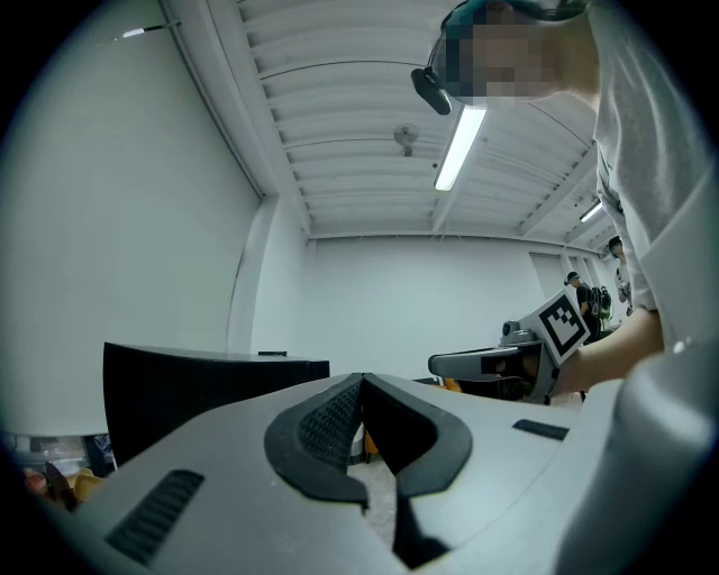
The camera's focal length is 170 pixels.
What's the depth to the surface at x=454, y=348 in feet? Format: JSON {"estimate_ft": 6.8}
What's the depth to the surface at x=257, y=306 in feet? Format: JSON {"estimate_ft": 3.9}
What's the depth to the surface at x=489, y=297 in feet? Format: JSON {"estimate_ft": 7.5}
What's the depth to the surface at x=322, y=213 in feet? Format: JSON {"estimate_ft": 7.7}
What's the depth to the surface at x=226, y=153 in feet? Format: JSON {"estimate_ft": 3.1}
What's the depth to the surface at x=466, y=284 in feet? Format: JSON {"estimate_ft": 7.8}
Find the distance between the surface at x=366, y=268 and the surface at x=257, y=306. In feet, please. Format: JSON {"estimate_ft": 5.3}
